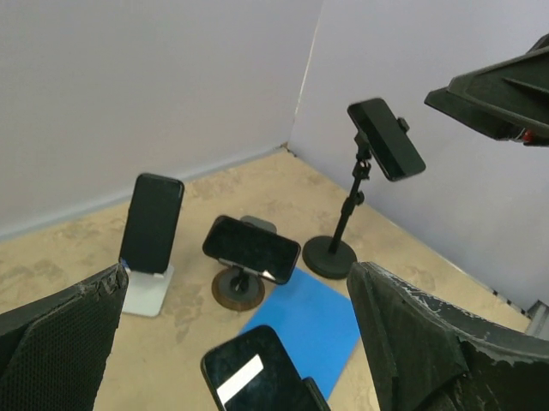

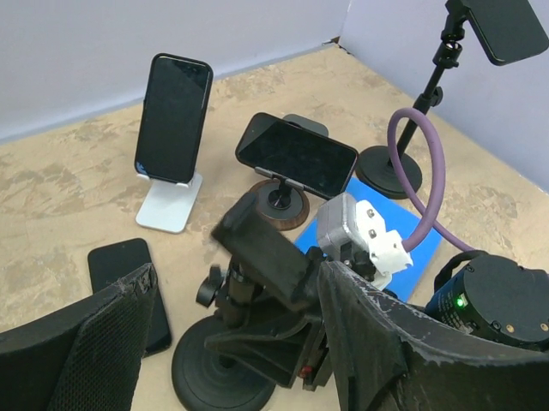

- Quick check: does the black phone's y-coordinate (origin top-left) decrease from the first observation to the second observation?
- Yes.
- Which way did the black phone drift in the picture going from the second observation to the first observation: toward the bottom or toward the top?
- Toward the bottom.
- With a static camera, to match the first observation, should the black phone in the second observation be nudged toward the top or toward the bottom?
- Toward the bottom.
